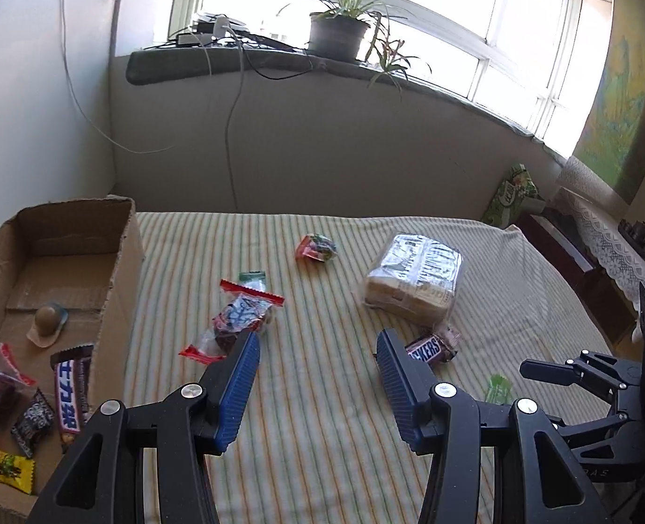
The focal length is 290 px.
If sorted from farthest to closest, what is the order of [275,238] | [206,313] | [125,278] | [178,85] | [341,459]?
[178,85] > [275,238] > [206,313] > [125,278] > [341,459]

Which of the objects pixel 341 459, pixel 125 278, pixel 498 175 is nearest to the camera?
pixel 341 459

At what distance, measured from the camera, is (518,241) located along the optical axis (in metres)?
0.44

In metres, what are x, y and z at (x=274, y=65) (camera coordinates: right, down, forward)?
(-0.098, -0.409, 0.492)

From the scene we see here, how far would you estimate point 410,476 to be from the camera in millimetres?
151

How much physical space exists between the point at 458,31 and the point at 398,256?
1.63 metres

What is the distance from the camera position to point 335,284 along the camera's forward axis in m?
0.28

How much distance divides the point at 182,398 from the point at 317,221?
0.30 metres

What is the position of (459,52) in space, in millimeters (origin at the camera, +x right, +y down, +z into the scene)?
(793, -1196, 1187)

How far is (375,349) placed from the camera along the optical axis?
9.24 inches

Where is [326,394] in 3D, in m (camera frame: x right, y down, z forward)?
(0.003, 0.096, 0.195)

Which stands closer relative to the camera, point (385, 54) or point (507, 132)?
point (385, 54)

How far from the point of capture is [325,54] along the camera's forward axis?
53.1 centimetres

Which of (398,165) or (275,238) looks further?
(398,165)

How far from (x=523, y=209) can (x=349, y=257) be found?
85.3 cm

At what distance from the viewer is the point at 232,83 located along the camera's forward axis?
1.634 ft

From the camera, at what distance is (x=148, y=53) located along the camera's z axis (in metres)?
0.40

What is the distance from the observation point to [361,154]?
67.9cm

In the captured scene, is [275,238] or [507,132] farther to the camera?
[507,132]

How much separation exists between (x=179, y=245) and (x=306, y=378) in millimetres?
188

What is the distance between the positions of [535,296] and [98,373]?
1.615 feet

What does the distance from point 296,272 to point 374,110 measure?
0.52 meters

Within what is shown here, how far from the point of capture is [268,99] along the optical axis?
0.54 metres
